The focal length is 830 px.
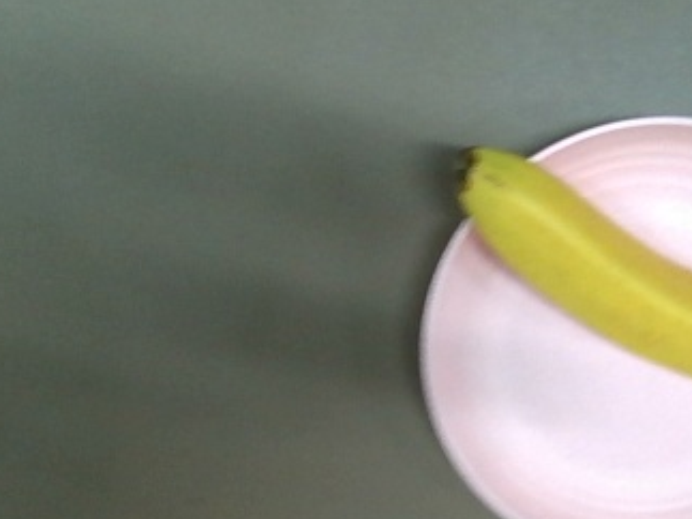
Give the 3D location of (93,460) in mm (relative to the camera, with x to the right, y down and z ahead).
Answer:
(-125, 101, 423)

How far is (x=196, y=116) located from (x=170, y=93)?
15 mm

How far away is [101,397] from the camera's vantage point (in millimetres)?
417

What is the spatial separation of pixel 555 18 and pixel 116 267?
0.227 metres

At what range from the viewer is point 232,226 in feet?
1.285

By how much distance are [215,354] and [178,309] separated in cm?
2.7

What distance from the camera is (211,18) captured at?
0.381 meters

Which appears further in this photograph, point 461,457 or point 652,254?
point 461,457

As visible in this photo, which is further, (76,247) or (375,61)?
(76,247)

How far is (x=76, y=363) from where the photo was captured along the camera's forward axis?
0.417 meters

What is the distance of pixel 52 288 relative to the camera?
41.3cm

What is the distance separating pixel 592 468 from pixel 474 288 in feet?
0.330

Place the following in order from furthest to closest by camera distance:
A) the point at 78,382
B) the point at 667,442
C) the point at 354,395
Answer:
the point at 78,382, the point at 354,395, the point at 667,442

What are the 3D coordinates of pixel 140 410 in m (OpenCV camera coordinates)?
(-0.099, 0.074, 0.414)

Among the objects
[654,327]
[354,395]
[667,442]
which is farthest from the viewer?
[354,395]

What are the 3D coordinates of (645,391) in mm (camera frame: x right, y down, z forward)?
(135, 58, 356)

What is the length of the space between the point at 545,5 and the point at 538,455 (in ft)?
0.641

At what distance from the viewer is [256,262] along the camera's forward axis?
1.287 feet

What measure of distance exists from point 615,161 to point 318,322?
15.2cm

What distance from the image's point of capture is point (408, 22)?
1.195ft

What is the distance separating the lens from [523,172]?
315 millimetres

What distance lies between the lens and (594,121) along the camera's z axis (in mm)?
355

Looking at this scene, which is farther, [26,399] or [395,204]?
[26,399]
